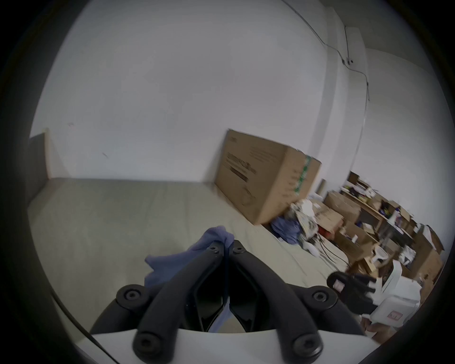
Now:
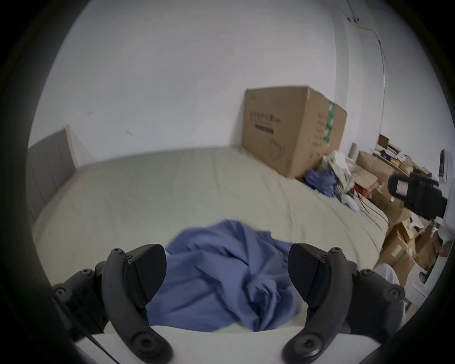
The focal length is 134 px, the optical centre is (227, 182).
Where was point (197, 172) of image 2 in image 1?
[170, 215]
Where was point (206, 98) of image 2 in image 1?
[187, 132]
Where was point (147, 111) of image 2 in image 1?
[127, 136]
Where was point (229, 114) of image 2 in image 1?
[207, 151]
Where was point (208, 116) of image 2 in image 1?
[186, 151]
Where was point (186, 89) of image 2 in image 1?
[169, 120]
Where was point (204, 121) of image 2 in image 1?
[182, 155]
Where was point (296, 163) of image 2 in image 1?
[264, 213]
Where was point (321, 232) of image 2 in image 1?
hidden
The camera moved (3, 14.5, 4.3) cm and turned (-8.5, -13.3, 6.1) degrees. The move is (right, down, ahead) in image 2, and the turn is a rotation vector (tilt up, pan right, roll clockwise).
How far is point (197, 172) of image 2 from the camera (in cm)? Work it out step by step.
Same point in image 1: (170, 215)
Lens distortion: too large to triangulate
Depth by eye ≈ 67.0 cm
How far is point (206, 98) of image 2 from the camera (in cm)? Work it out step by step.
Same point in image 1: (187, 132)
Lens distortion: too large to triangulate
Depth by eye ≈ 87.6 cm
